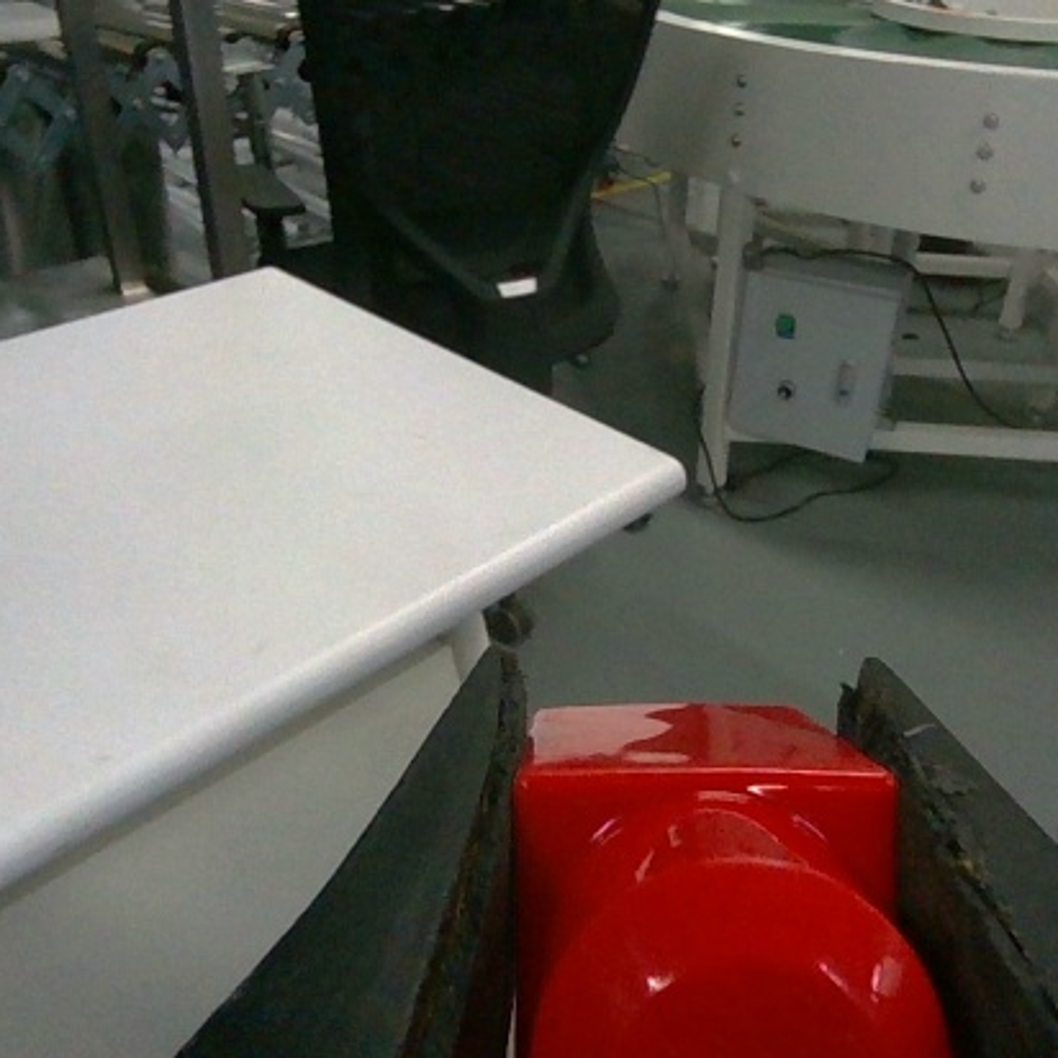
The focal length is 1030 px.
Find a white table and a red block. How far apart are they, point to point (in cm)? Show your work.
White table: pixel (124, 520), depth ≈ 59.5 cm
Red block: pixel (715, 853), depth ≈ 7.3 cm
Offset in the image plane ≈ 27.1 cm
Depth offset = 59.5 - 7.3 = 52.2 cm
Total distance = sqrt(offset in the image plane^2 + depth offset^2) = sqrt(27.1^2 + 52.2^2) = 58.8 cm
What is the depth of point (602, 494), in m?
0.618
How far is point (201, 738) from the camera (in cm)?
44.8
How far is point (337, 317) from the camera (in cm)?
84.8
